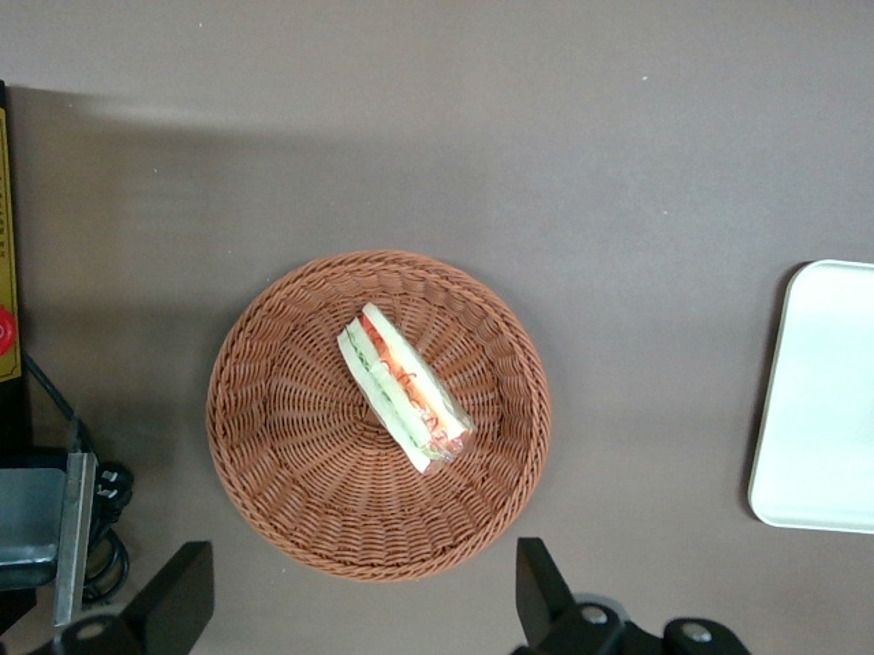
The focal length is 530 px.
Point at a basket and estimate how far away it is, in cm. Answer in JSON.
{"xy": [287, 466], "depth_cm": 50.1}
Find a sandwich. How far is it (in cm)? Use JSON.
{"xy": [404, 388], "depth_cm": 39.8}
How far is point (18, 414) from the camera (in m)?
0.477
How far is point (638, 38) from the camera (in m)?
0.463
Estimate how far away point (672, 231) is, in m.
0.487
